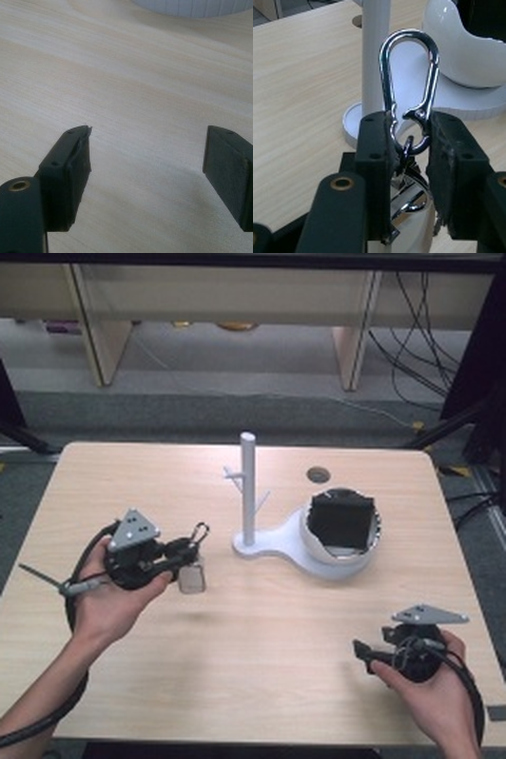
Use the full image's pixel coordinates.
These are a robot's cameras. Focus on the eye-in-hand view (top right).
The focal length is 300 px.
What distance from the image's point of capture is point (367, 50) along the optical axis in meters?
0.23

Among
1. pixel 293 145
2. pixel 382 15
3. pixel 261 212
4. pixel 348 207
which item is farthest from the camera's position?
pixel 293 145

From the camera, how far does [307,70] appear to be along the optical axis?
37.1cm

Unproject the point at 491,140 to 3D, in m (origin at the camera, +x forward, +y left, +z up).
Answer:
(0.303, -0.116, -0.015)

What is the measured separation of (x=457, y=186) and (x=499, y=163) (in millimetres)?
228

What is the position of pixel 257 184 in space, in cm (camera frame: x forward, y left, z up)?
(25.8, 10.5, -5.0)

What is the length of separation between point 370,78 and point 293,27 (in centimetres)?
25.0

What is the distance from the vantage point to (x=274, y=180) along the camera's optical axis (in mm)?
261

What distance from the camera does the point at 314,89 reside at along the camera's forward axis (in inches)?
13.64

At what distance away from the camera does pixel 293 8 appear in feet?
6.33

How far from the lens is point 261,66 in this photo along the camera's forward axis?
0.37 meters

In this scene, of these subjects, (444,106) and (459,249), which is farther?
(444,106)

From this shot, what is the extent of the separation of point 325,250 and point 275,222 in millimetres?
204

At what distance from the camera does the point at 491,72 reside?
0.951 feet

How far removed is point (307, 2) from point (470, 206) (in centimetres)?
215.9

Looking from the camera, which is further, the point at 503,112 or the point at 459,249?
the point at 503,112

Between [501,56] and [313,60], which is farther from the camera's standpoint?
[313,60]

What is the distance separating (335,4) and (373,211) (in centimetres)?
48.3

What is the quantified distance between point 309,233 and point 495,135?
288 millimetres

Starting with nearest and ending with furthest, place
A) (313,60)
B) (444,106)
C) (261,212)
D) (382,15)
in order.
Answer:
1. (382,15)
2. (261,212)
3. (444,106)
4. (313,60)

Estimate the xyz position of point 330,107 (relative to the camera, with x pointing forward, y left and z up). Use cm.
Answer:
(32.6, 5.4, 2.0)

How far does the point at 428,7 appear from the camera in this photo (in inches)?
12.14

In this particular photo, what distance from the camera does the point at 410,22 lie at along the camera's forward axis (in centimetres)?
46.9
